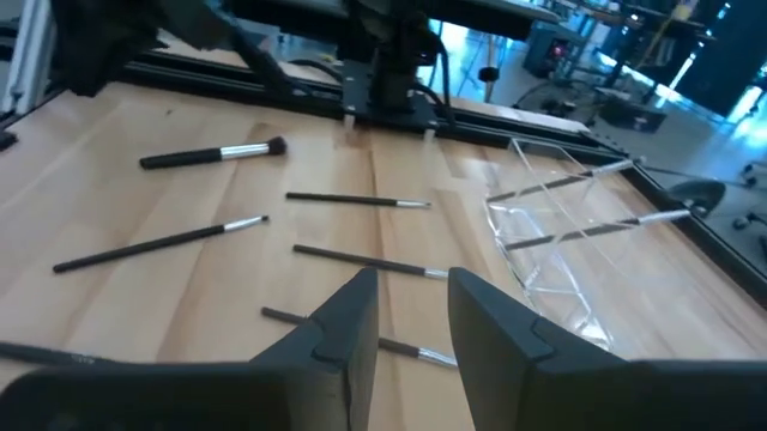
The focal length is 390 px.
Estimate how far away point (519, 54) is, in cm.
418.4
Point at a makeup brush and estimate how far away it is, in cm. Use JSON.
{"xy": [272, 147], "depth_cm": 39.2}
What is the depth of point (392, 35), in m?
0.445
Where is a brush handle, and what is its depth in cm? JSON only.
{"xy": [200, 156], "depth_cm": 35.3}
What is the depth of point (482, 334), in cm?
8.0
